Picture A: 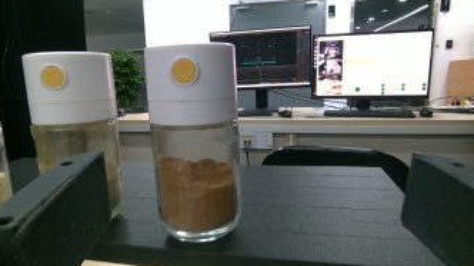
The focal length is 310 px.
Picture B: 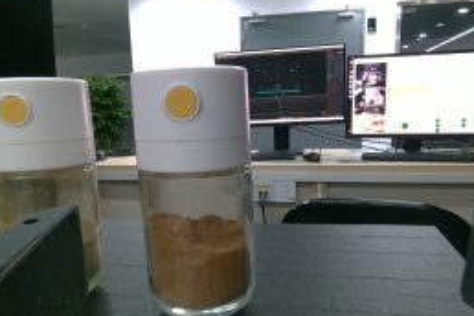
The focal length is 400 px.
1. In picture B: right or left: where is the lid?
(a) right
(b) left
b
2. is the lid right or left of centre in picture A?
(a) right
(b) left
b
